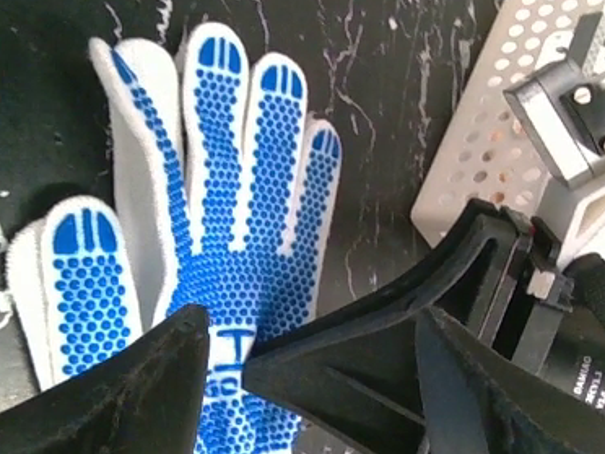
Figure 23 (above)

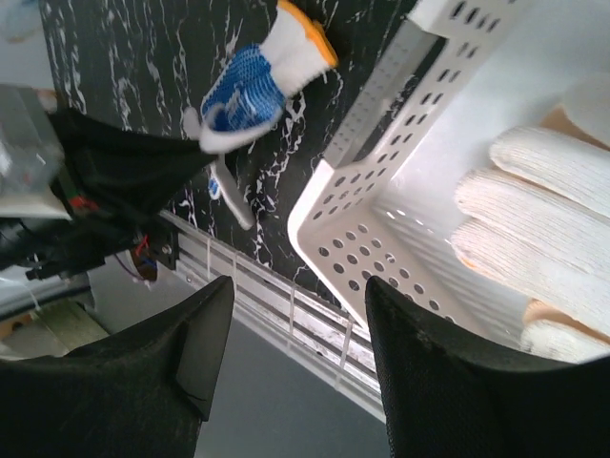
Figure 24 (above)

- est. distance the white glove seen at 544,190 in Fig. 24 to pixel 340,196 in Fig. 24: 0.114 meters
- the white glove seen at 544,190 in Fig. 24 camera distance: 0.197 meters
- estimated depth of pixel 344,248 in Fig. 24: 0.259 meters
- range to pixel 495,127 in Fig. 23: 0.367 meters
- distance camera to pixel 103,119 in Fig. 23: 0.227 meters
